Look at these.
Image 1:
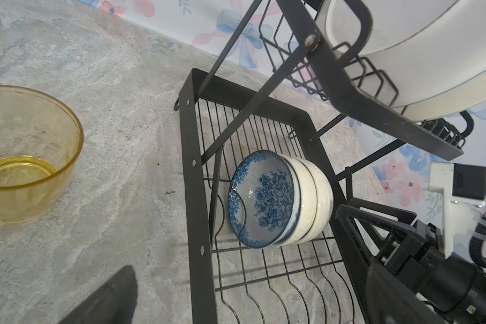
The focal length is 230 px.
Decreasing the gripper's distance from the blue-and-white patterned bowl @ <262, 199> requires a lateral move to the right.
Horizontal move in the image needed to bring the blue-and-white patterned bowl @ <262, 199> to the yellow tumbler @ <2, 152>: left.
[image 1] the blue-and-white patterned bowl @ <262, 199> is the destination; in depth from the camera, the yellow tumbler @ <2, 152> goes farther
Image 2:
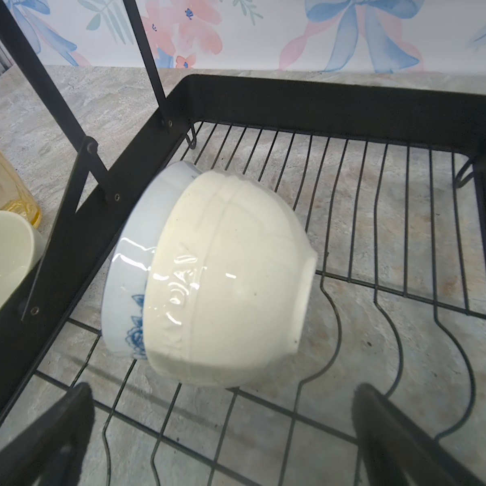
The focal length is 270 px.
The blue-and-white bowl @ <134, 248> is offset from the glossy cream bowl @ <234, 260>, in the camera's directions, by 4.3 centimetres to the left, 0.4 centimetres up and 1.1 centimetres forward.
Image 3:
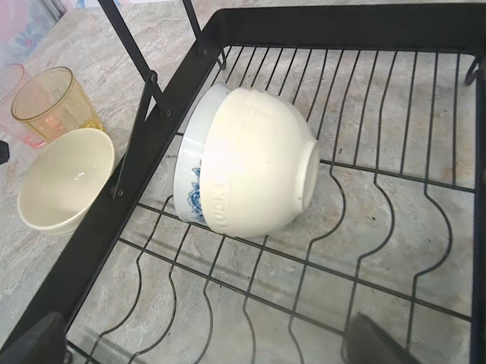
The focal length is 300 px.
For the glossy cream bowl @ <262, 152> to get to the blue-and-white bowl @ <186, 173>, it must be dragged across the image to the left.
